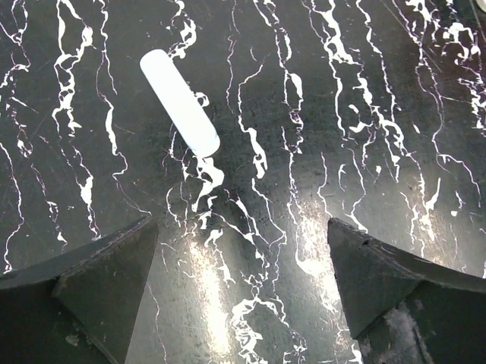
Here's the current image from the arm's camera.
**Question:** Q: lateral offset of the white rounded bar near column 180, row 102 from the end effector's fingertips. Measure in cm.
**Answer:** Left 5.5 centimeters

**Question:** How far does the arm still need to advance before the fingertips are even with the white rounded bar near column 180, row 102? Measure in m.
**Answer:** 0.141 meters

